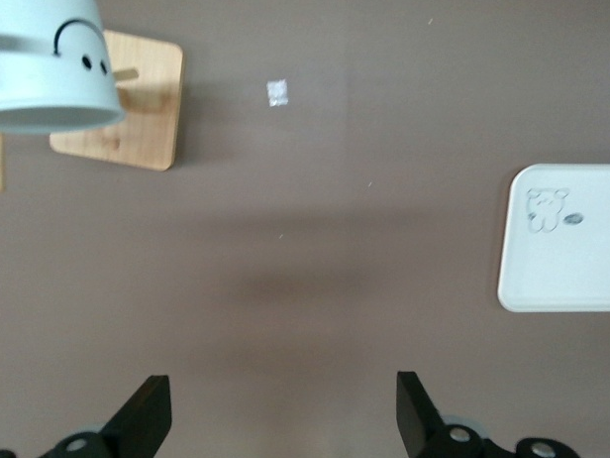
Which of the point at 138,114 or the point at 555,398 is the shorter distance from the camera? The point at 138,114 is closest.
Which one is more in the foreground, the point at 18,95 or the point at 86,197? It's the point at 18,95.
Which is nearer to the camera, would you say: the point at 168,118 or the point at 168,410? That's the point at 168,410.
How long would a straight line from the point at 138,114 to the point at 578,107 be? 593 mm or so.
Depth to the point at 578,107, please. Estimated at 516 mm.
